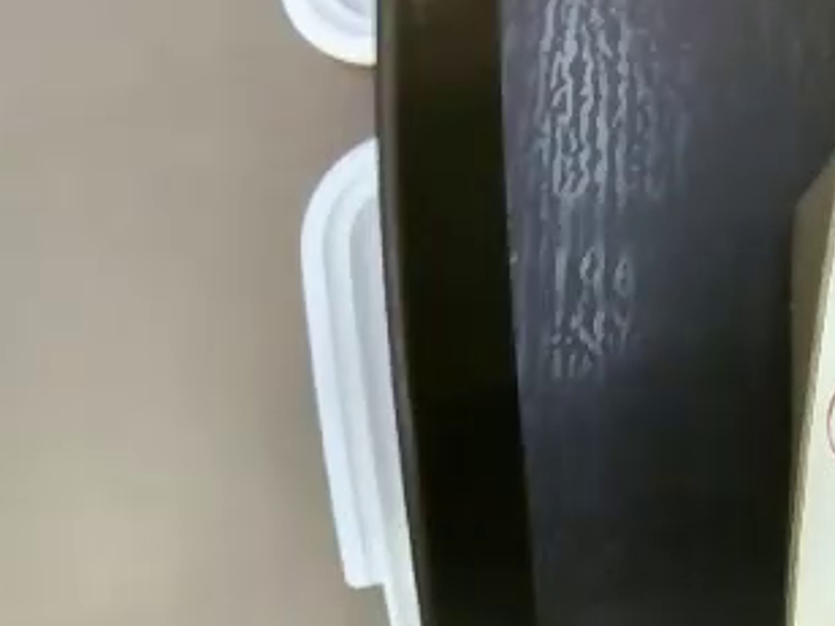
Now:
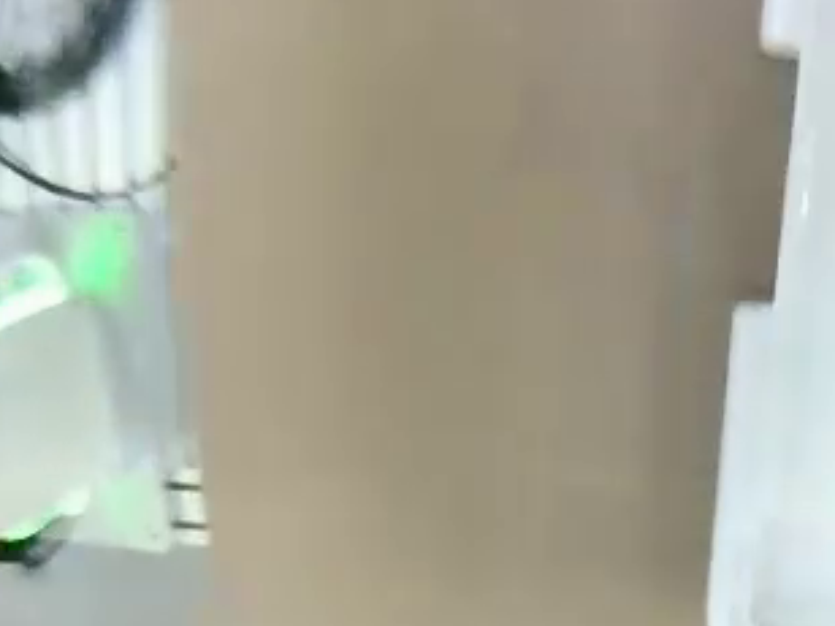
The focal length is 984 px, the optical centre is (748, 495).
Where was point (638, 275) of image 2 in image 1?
out of view
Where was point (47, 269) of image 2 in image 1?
out of view
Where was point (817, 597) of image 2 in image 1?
out of view
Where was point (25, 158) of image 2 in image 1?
out of view
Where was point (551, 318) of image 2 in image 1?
out of view
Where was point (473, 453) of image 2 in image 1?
out of view
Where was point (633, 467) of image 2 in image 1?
out of view
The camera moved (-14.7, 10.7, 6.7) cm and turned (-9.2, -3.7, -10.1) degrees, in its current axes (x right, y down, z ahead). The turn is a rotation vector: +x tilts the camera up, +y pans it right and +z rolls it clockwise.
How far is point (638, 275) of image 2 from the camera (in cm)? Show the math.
Match in image 1: out of view, so can't triangulate
Depth by eye: about 39.3 cm
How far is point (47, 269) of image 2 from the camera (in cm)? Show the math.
Match in image 1: out of view, so can't triangulate
Depth by eye: about 50.5 cm
